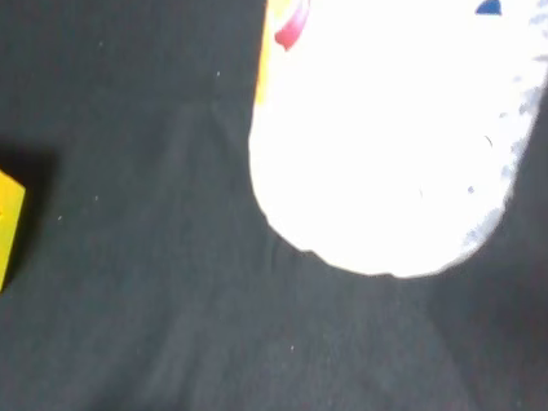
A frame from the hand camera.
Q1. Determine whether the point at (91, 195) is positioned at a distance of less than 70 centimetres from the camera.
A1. yes

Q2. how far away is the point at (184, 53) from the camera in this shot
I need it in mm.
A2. It's 420 millimetres away.

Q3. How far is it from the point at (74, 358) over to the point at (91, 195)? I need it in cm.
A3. About 8.4 centimetres, straight-line.

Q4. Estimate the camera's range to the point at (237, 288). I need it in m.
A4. Its depth is about 0.370 metres.

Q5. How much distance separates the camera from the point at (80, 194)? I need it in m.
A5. Roughly 0.402 metres.

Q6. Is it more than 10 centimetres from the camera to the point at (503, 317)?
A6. yes

